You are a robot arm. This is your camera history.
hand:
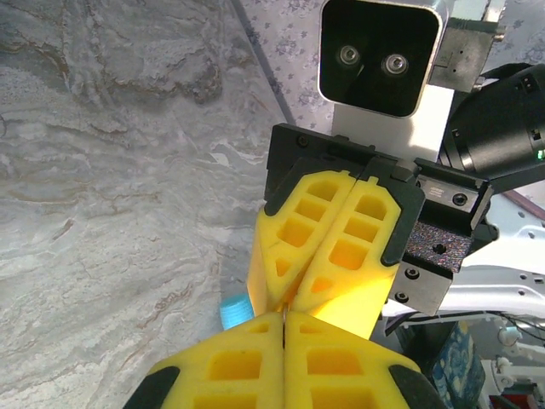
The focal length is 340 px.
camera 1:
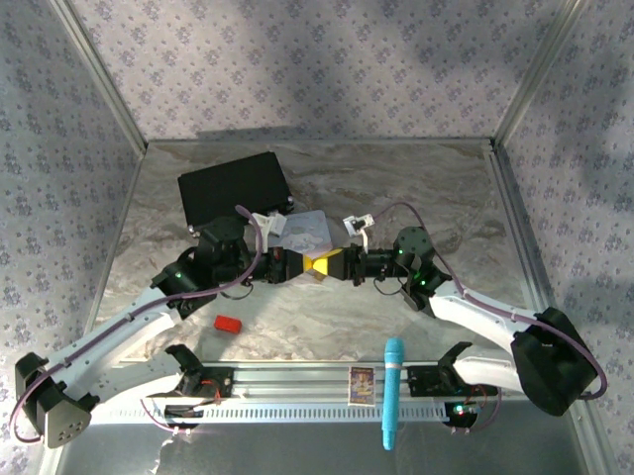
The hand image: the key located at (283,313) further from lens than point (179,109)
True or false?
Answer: false
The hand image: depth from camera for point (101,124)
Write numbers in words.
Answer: fourteen inches
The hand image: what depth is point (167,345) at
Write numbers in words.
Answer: thirteen inches
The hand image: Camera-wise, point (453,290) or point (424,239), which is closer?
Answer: point (424,239)
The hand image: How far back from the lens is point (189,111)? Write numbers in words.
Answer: eighteen inches
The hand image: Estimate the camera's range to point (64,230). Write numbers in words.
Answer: eleven inches
